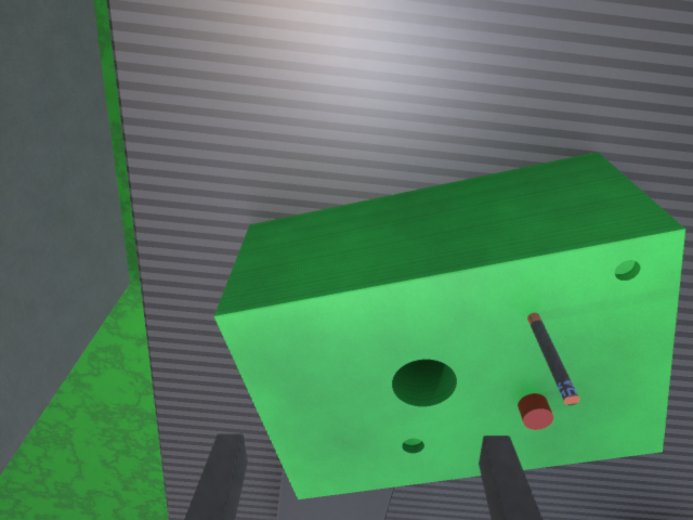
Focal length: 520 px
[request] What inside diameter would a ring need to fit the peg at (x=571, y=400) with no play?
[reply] about 0.5 cm
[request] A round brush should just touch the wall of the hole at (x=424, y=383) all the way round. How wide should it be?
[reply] about 2.7 cm
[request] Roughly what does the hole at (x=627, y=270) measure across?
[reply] about 0.9 cm
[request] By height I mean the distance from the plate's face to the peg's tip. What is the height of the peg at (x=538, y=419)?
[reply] about 0.9 cm
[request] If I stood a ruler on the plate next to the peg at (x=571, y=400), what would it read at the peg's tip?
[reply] about 4.2 cm
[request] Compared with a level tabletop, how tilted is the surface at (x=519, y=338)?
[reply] about 0°
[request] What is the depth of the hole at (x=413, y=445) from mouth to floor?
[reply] about 0.5 cm
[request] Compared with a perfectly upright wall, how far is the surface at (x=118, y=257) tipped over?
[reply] about 0°
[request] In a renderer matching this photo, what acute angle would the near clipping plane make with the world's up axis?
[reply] about 59°
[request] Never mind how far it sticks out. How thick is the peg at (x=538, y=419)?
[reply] about 1.2 cm
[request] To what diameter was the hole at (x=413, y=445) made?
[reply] about 1.0 cm
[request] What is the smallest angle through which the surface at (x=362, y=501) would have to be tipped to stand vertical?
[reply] about 90°
